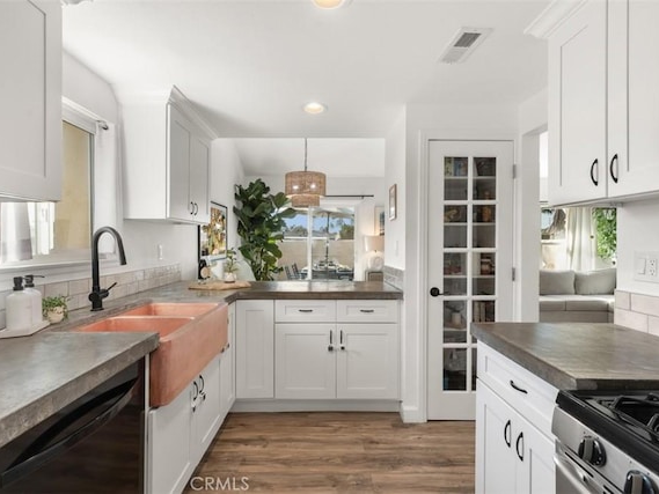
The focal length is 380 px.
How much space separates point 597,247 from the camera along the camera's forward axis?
20.9 ft

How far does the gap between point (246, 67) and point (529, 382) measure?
6.75 feet

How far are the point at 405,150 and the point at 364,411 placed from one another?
2014mm

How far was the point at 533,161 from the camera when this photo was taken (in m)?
2.83

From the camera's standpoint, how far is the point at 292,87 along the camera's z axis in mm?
2434

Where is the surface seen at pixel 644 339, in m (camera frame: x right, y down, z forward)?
(1.14, 0.33, 1.40)

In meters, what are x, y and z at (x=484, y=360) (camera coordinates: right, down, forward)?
(0.65, 0.48, 1.61)

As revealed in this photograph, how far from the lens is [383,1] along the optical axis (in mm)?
1607

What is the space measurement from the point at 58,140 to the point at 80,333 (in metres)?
0.73

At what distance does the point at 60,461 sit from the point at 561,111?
2.08 meters

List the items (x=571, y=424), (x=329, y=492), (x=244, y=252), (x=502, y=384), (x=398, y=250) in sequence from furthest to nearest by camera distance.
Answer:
1. (x=244, y=252)
2. (x=398, y=250)
3. (x=329, y=492)
4. (x=502, y=384)
5. (x=571, y=424)

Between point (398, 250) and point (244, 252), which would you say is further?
point (244, 252)

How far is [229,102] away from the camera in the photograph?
2671 mm

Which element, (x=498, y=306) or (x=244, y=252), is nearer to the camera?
(x=498, y=306)

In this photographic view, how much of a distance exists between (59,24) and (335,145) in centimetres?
473

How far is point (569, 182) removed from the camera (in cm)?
153

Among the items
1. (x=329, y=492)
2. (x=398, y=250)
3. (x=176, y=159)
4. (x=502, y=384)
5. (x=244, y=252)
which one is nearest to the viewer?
(x=502, y=384)

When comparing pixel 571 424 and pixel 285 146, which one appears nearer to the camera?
pixel 571 424

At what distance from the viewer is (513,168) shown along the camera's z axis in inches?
112

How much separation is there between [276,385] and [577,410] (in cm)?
229

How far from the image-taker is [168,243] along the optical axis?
320cm

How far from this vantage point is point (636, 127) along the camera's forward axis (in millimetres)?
1231

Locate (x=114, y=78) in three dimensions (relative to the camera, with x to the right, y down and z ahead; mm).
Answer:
(-1323, -1039, 2295)
